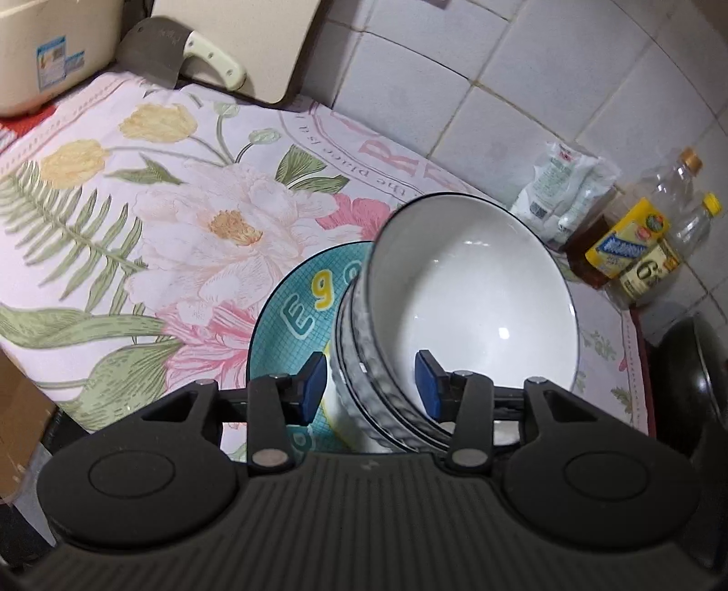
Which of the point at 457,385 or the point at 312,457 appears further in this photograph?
the point at 457,385

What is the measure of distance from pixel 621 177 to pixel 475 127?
8.69 inches

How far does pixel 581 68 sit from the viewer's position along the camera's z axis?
27.9 cm

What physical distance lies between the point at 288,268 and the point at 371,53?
0.29 meters

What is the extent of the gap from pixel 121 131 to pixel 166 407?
352 millimetres

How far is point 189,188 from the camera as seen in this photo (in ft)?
0.88

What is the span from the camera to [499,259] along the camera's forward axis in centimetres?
19.2

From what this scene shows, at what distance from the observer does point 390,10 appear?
0.30 m

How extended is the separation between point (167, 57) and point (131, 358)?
0.39 meters

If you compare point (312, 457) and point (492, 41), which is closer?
point (312, 457)

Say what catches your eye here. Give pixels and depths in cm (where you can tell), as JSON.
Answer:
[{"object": "cleaver", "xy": [182, 50], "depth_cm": 31.3}, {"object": "dark pan", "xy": [691, 382]}, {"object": "teal plate", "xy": [291, 309], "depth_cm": 20.0}, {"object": "floral cloth", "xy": [159, 218], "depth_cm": 24.1}]

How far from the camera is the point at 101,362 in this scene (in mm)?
167

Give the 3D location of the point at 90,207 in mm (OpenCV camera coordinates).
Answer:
(-243, -65, 219)

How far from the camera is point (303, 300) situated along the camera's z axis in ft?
0.69

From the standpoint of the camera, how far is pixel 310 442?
0.17 m

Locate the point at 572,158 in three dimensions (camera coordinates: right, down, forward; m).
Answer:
(0.254, -0.151, 0.345)

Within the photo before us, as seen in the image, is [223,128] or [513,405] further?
[223,128]

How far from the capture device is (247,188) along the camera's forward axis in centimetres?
29.2
